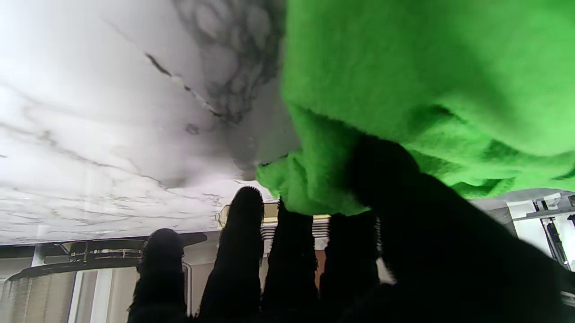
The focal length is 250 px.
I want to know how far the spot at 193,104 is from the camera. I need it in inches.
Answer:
3.1 in.
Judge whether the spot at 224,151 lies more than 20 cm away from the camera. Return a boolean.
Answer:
False
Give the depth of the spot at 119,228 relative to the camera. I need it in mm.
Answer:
315 mm.
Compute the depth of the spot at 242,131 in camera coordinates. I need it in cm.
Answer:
10.0 cm.
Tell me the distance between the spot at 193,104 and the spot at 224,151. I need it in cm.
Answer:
4.2 cm.
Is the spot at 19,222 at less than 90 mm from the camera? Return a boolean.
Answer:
False
